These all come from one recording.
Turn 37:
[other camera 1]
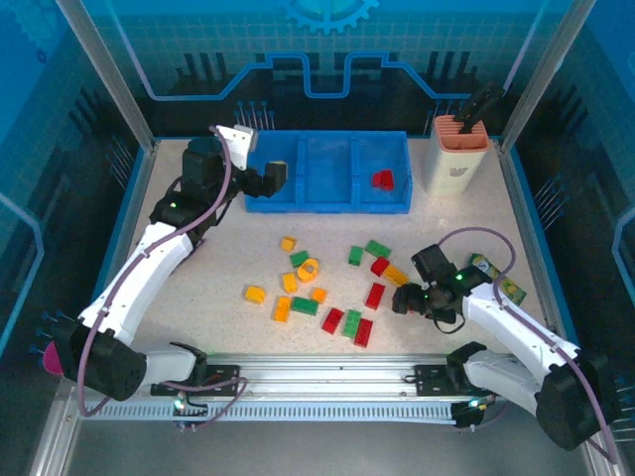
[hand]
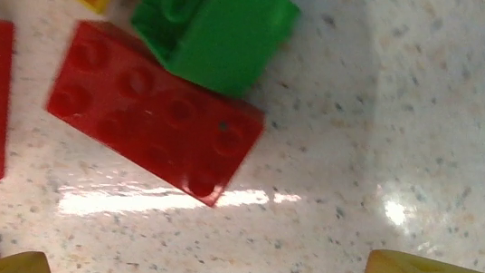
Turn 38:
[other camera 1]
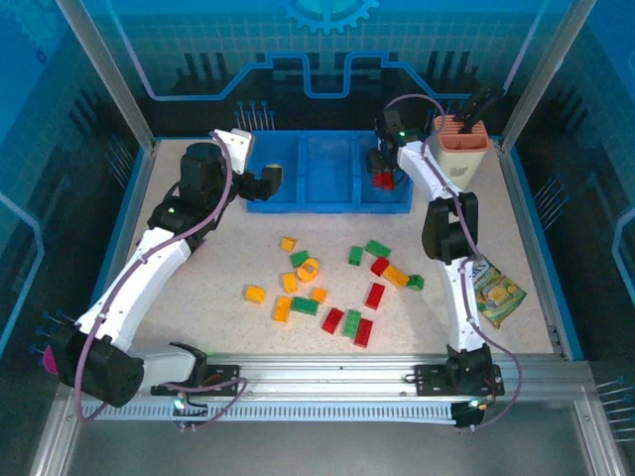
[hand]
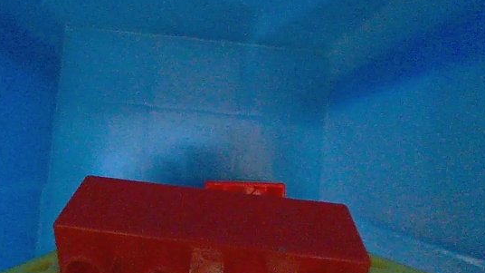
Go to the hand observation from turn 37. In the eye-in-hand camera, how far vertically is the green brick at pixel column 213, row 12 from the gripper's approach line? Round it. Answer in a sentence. In the wrist camera image, the vertical offset of the green brick at pixel column 213, row 12 from the gripper's pointing line is 6 cm up.
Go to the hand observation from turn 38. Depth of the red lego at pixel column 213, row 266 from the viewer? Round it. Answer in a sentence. Relative to the camera, the red lego at pixel column 213, row 266 sits at a depth of 7 cm.
